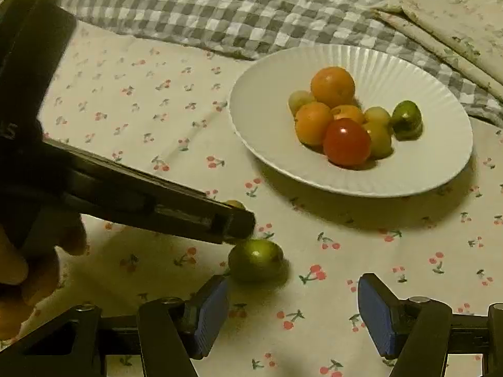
<question>Reading the image from left to right, which do you come to first, the green fruit @ 257,258 or the red tomato @ 347,143?
A. the red tomato
B. the green fruit</question>
<answer>B. the green fruit</answer>
<question>Suppose a robot labels objects in order along a horizontal pass, and the red tomato @ 347,143 gets a later label than the green fruit @ 257,258. Did it start at the left or right?
A. left
B. right</question>
<answer>A. left</answer>
